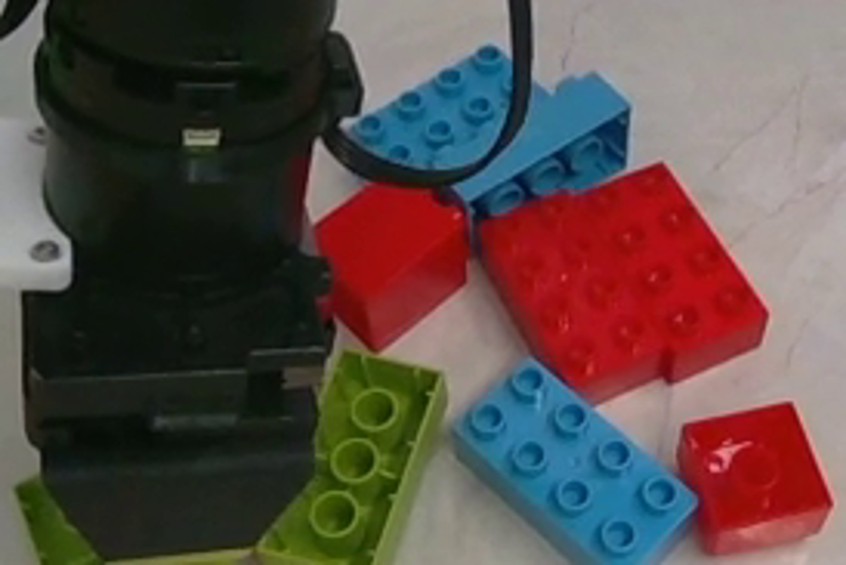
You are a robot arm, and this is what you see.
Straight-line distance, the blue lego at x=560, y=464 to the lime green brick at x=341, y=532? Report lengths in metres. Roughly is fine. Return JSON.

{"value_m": 0.06}

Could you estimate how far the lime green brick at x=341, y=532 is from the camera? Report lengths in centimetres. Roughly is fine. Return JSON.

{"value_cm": 33}

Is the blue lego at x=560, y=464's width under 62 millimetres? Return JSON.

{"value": true}

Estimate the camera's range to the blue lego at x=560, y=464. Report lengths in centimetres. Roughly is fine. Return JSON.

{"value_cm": 33}

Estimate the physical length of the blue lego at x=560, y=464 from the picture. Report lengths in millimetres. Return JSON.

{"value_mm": 62}

